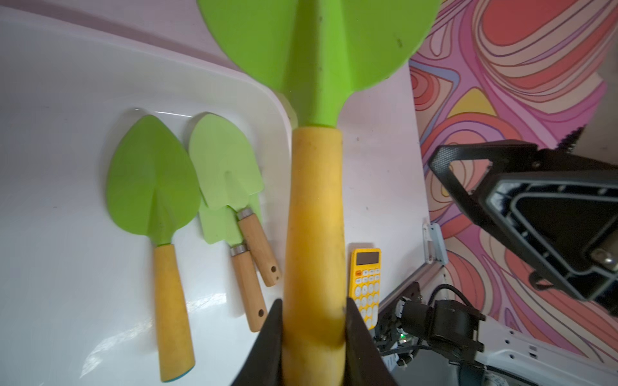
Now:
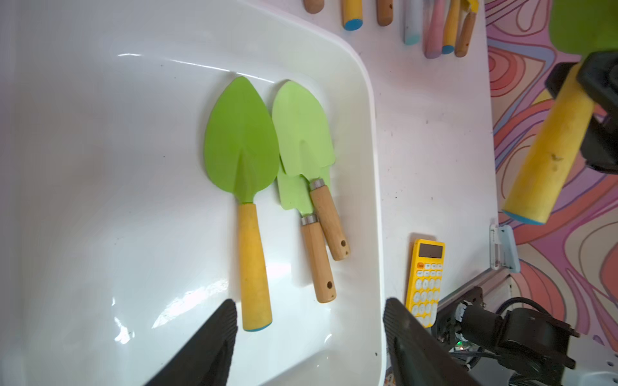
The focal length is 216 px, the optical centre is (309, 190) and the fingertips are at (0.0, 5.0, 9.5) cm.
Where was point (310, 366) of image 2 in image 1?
out of view
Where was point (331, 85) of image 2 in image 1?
[253, 116]
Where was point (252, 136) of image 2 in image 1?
[166, 174]
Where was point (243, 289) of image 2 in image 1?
[159, 338]
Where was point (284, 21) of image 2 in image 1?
[192, 67]
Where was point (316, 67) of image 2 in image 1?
[234, 101]
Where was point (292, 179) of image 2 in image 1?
[217, 211]
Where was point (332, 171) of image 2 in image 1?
[261, 198]
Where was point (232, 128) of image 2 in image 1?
[142, 168]
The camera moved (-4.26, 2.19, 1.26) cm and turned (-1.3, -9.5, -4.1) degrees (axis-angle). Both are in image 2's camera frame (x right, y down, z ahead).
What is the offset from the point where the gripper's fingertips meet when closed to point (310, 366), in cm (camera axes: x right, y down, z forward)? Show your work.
Match in image 1: out of view, so can't triangulate
Depth by eye ≈ 24.3 cm
Right of the camera ≈ 0.1 cm
Down from the camera ≈ 18.6 cm
Offset = (right, down, depth) − fingertips = (0.1, 18.6, 24.3) − (0.0, 5.0, 9.5) = (0.1, 13.6, 14.8) cm
If I closed now, would that point be between the fingertips? no
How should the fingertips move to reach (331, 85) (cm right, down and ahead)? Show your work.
Match in image 1: (253, 116)
Lens distortion: small
Without the rotation = (253, 116) rotated by (1.3, 9.5, 4.1) degrees = (295, 110)
Parallax in x = 295 − 331 = -36 px
Pixels from centre = 295 − 309 = -14 px
Depth = (focal length × move right − pixels from centre × move ahead) ÷ parallax = (216 × (-4.26) − (-14) × 1.26) ÷ (-36) = (-920.16 − (-17.64)) ÷ (-36) = -902.52 ÷ (-36) = 25.1 cm
Right of the camera ≈ 2.5 cm
Down from the camera ≈ -11.4 cm
Offset = (right, down, depth) − fingertips = (2.5, -11.4, 25.1) − (0.0, 5.0, 9.5) = (2.5, -16.4, 15.6) cm
If I closed now, would that point be between the fingertips? no
